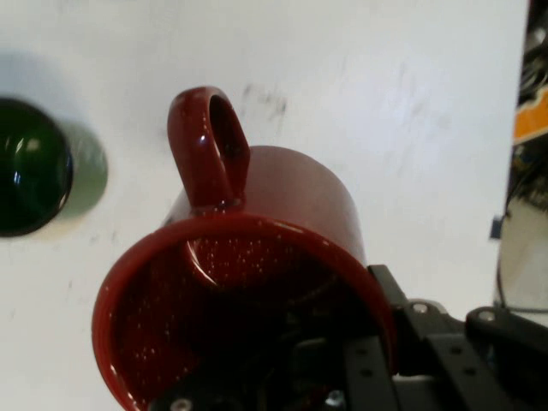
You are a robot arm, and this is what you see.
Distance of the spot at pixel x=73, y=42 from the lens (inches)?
15.7 in
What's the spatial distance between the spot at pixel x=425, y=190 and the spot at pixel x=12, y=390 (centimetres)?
36.0 cm
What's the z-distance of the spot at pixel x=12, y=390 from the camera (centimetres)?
41.6 cm
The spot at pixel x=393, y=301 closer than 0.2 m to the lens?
Yes
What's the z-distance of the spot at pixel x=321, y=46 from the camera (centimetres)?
38.8 cm
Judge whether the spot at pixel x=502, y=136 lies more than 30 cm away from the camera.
Yes
